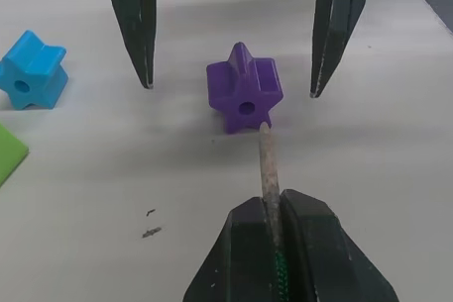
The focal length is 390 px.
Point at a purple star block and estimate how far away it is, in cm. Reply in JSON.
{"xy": [245, 86], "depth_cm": 16.4}
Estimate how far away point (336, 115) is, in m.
0.187
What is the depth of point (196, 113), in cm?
19.6
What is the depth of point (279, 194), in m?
0.100
